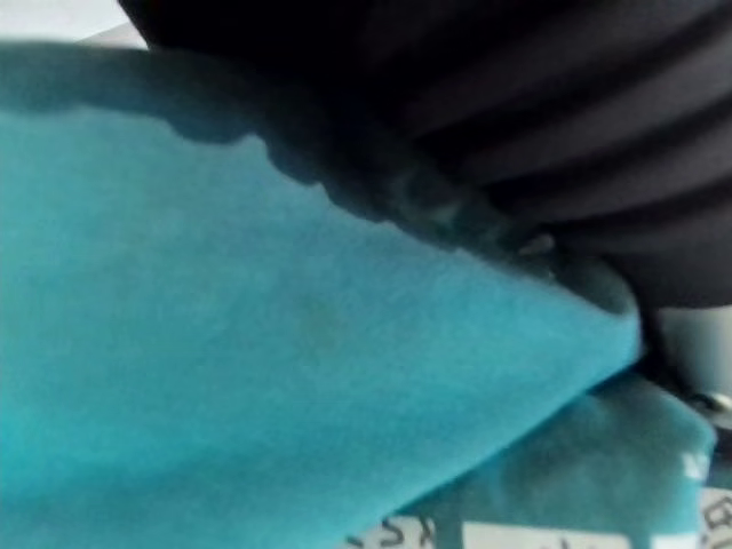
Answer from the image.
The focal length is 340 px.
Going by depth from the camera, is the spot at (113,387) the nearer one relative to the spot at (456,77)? Yep
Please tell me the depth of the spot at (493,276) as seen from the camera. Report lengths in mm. 72
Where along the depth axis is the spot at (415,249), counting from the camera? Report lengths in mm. 72
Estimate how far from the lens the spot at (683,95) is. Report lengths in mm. 88
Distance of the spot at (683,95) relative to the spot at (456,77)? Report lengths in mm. 58
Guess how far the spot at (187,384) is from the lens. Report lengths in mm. 63
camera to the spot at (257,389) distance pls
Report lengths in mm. 69
